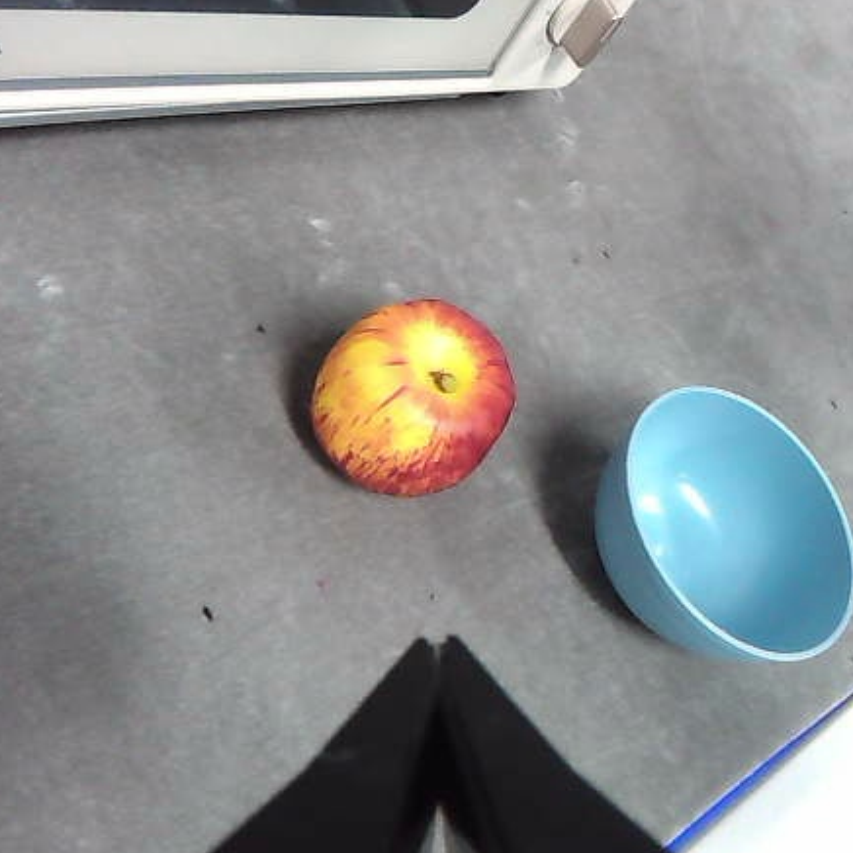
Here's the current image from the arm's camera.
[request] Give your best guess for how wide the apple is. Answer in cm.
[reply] Approximately 7.1 centimetres.
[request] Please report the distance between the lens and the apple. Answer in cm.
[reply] Approximately 31.6 centimetres.
